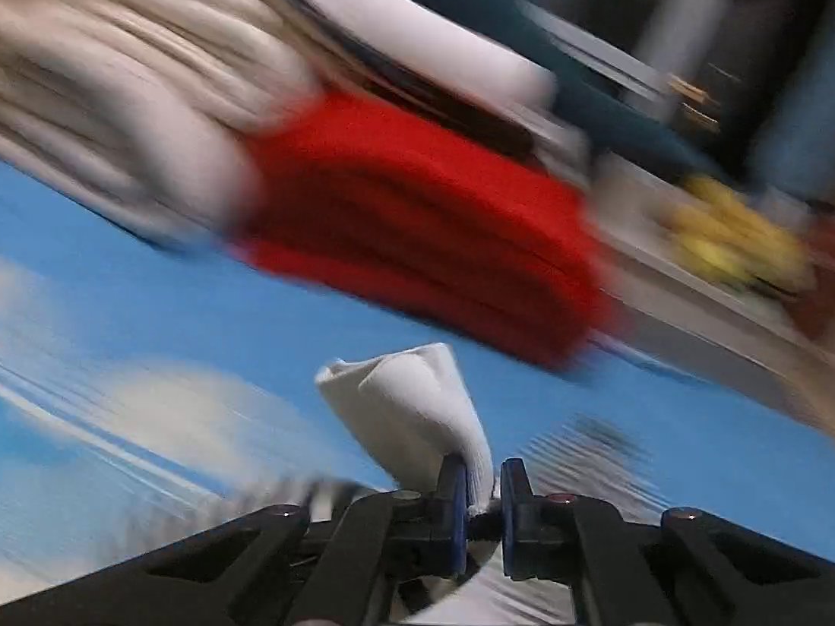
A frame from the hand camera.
Input: Does the red blanket surpass 0.6 m in width?
Output: no
Input: the depth at the red blanket? Round it.
Output: 0.69 m
